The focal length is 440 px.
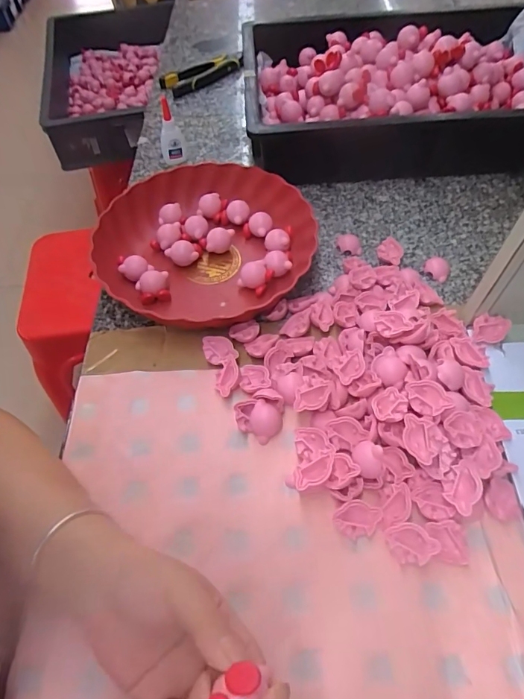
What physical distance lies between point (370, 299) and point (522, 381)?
15.6 cm

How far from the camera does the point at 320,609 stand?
319 millimetres

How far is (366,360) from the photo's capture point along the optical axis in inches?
16.21

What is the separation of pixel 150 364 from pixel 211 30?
28.91 inches

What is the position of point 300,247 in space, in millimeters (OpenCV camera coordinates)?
(43, -117, 494)

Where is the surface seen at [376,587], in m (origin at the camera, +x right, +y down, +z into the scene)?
(0.083, 0.172, 0.326)

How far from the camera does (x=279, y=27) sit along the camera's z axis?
2.105ft

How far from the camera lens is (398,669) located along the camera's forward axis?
29.9 cm

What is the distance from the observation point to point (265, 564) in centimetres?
33.4

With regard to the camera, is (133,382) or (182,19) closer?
(133,382)

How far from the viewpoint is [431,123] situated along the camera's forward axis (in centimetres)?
50.3

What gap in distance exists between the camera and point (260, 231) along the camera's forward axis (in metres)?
0.505

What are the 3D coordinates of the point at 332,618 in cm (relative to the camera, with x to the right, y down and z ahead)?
(4.9, 18.9, 31.6)

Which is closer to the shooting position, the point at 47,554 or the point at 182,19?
the point at 47,554

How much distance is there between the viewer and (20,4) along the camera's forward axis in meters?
2.105

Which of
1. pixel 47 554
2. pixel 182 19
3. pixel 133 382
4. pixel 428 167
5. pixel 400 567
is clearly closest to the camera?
pixel 47 554

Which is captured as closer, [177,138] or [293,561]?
[293,561]

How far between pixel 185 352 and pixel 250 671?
10.92 inches

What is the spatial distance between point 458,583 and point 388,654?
0.070 meters

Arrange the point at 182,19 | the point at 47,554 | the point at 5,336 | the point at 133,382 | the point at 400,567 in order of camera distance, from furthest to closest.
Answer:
the point at 5,336
the point at 182,19
the point at 133,382
the point at 400,567
the point at 47,554

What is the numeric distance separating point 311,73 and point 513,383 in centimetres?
48.2

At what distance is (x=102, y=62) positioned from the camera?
115.0cm

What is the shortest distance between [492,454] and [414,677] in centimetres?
16.3
